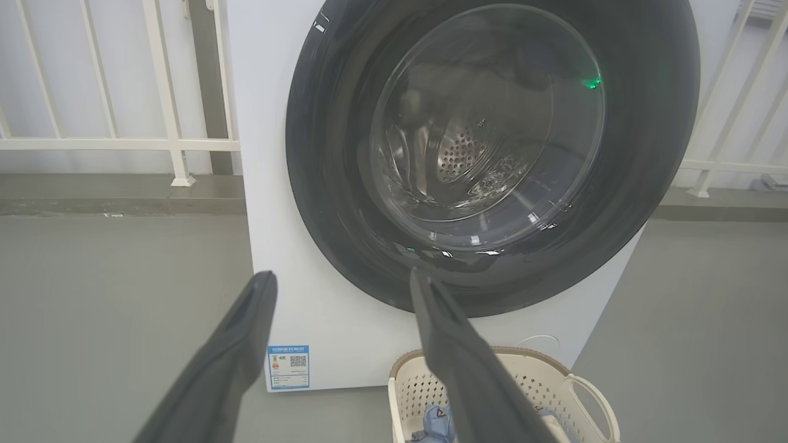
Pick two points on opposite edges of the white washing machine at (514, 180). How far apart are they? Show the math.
True size ≈ 53.5 cm
Edge pixels: (245, 180), (671, 180)
Size in pixels = 671 - 245 = 426 px
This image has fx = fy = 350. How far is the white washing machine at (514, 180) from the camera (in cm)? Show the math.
Distance = focal length · true size / size in pixels = 350 · 53.5 / 426 = 44.0 cm
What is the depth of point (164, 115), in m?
1.160
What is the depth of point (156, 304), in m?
0.825
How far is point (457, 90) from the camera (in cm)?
42.4
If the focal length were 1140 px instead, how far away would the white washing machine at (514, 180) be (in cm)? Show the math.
Distance = focal length · true size / size in pixels = 1140 · 53.5 / 426 = 143.2 cm
